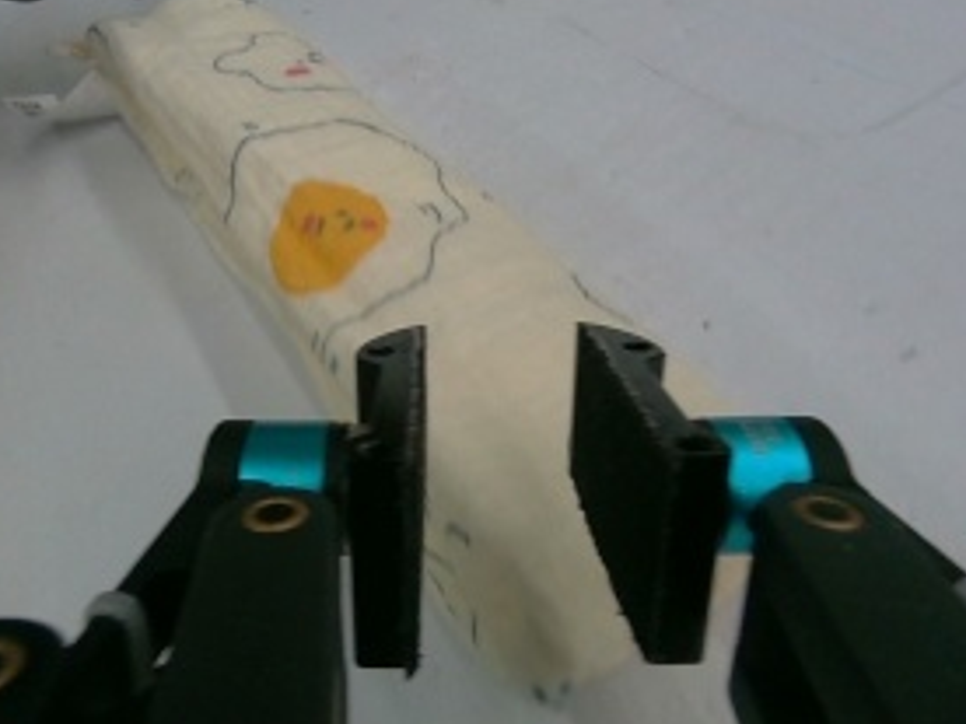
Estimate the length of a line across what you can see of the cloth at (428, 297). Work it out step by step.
True size ≈ 6.9 cm
Edges: (311, 373), (526, 235)
Size in pixels = √((526 - 311)² + (373 - 235)²) = 255 px
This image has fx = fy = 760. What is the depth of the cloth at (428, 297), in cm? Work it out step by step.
Depth = focal length · true size / size in pixels = 760 · 6.9 / 255 = 20.6 cm
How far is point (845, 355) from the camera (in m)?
0.17
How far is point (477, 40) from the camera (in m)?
0.30
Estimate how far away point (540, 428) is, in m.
0.14
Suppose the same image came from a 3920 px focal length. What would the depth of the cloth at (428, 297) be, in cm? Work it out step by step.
Depth = focal length · true size / size in pixels = 3920 · 6.9 / 255 = 106.1 cm
